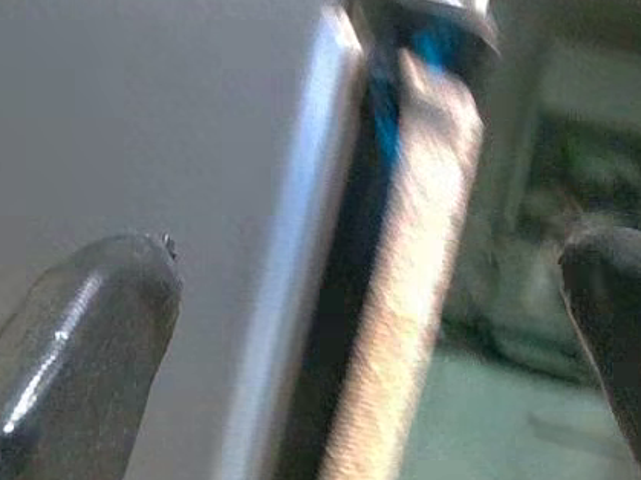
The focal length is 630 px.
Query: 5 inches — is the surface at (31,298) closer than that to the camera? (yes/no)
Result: Yes.
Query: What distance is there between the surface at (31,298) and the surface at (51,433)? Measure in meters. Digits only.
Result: 0.017
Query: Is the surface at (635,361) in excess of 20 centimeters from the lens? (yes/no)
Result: No.
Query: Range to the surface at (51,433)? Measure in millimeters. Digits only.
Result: 63
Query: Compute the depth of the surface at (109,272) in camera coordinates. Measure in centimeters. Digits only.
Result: 7.7
